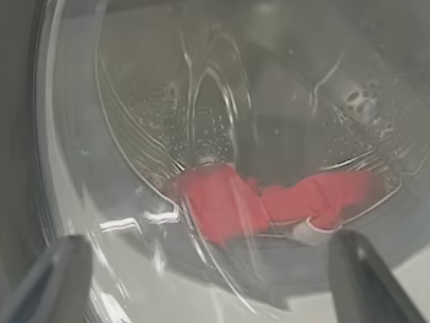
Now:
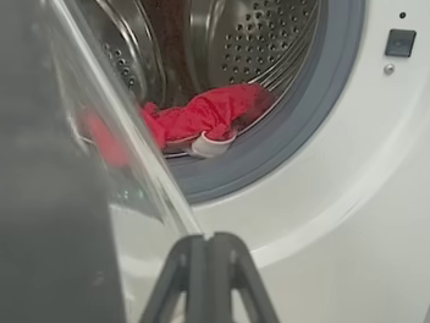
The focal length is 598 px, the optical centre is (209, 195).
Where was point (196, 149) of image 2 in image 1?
[298, 235]
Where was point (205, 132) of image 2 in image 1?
[311, 218]
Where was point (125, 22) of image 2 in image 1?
[223, 88]
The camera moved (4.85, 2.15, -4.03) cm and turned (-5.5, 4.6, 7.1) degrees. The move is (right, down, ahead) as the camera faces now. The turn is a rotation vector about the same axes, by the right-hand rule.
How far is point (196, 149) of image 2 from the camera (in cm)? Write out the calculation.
In image 1: (298, 235)
Lens distortion: small
With the camera's turn undone = (298, 235) rotated by (5.5, -4.6, -7.1) degrees = (250, 169)
Shift in x = 250 - 196 = 54 px
Pixels from centre = 250 - 209 = 41 px
Depth = (focal length * move right - pixels from centre * move ahead) / shift = (598 * 4.85 - 41 * (-4.03)) / 54 = (2900.3 - (-165.23)) / 54 = 3065.53 / 54 = 56.8 cm
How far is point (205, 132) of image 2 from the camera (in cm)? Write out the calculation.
In image 1: (311, 218)
Lens distortion: small
With the camera's turn undone = (311, 218) rotated by (5.5, -4.6, -7.1) degrees = (261, 151)
Shift in x = 261 - 205 = 56 px
Pixels from centre = 261 - 209 = 52 px
Depth = (focal length * move right - pixels from centre * move ahead) / shift = (598 * 4.85 - 52 * (-4.03)) / 56 = (2900.3 - (-209.56)) / 56 = 3109.86 / 56 = 55.5 cm
